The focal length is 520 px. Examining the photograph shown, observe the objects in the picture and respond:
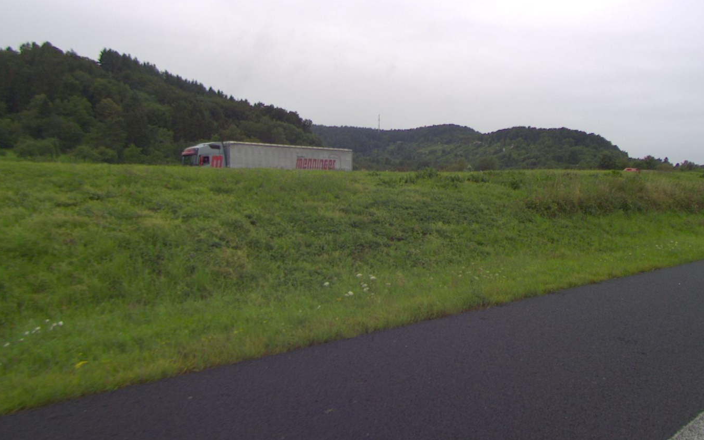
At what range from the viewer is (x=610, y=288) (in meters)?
8.49

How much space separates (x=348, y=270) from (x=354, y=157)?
4062 cm

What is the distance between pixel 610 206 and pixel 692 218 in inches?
220

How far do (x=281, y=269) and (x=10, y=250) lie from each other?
13.3 feet

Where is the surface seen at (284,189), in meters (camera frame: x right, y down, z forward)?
(-1.95, -0.83, 14.83)

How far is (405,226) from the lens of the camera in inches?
505

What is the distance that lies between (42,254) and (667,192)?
26651 millimetres

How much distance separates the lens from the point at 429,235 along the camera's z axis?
504 inches

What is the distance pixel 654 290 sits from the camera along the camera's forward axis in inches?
326

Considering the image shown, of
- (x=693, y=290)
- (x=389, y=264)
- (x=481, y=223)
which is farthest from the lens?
(x=481, y=223)

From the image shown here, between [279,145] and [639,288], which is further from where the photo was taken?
[279,145]

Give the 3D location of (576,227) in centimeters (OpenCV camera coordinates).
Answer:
(737, 21, 1696)

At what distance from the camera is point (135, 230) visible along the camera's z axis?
371 inches

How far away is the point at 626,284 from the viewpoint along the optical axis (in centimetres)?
886

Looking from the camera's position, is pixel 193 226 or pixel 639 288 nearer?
pixel 639 288

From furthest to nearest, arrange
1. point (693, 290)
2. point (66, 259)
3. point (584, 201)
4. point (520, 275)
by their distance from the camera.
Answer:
point (584, 201)
point (520, 275)
point (693, 290)
point (66, 259)

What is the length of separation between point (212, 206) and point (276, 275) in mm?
3512

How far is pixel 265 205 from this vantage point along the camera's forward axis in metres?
12.4

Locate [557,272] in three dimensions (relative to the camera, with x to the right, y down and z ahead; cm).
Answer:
(387, 95, 979)

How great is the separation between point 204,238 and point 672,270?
9.25m

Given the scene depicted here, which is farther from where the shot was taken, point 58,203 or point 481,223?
point 481,223

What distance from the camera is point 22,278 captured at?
7092 millimetres

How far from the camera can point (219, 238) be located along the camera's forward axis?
9.66 m
